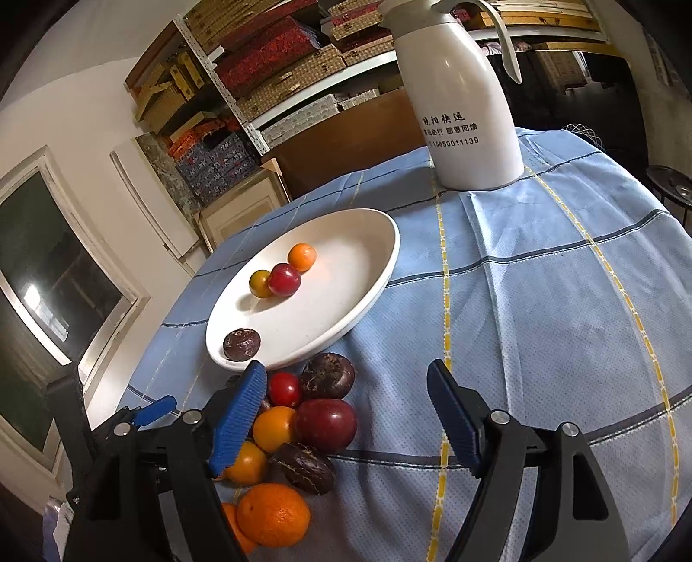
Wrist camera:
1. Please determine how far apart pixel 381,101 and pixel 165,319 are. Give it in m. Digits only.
1.093
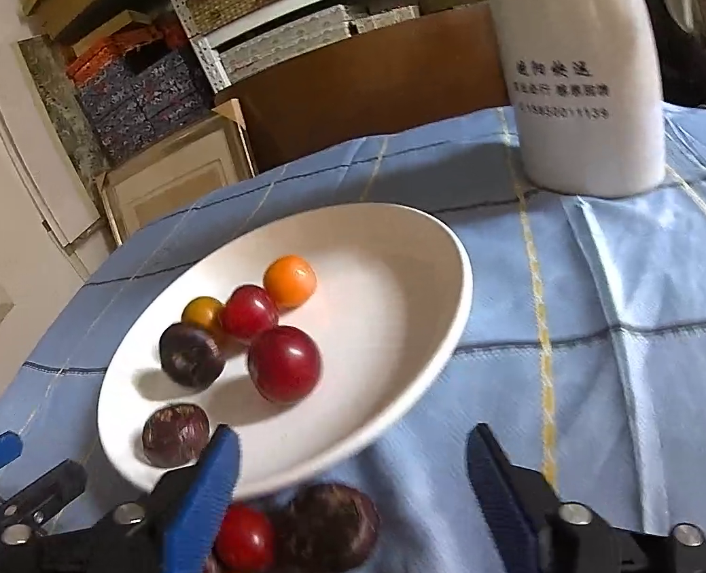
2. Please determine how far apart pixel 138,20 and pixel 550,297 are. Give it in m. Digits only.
1.719
